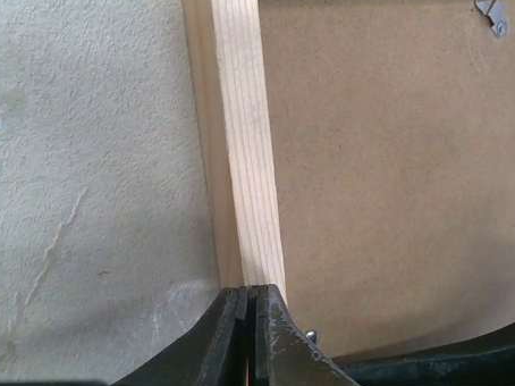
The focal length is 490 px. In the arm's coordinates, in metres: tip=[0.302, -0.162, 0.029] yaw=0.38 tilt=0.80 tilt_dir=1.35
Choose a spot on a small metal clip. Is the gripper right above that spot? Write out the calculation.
Small metal clip: at (488, 5)
Spot straight below the gripper: (228, 280)
Error right in the picture ≈ 0.109 m
Error up in the picture ≈ 0.098 m
Picture right, in the arm's axes = (cos(yaw), sin(yaw)) = (cos(0.38), sin(0.38)) = (0.929, 0.371)
Picture up, in the arm's axes = (-sin(yaw), cos(yaw)) = (-0.371, 0.929)
Move = error right × picture right + error up × picture up = 0.109 × (0.929, 0.371) + 0.098 × (-0.371, 0.929) = (0.065, 0.131) m
New position = tip + move = (0.302, -0.162) + (0.065, 0.131) = (0.367, -0.031) m
Length of the move = √(0.065² + 0.131²) = 0.146 m
Lined up (within 0.02 m)? 0.146 ≥ 0.02, so no
